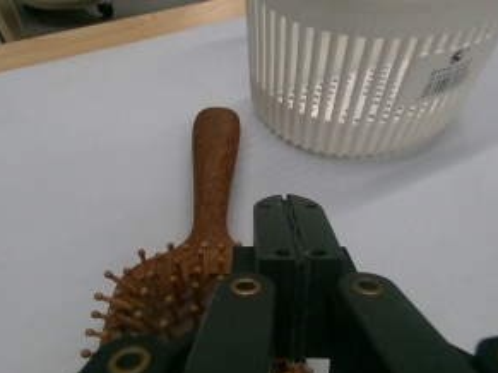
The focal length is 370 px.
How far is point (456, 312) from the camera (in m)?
0.173
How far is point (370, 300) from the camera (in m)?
0.068
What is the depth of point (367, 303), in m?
0.067
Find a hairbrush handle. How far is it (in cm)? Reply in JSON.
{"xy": [218, 124], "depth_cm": 23.2}
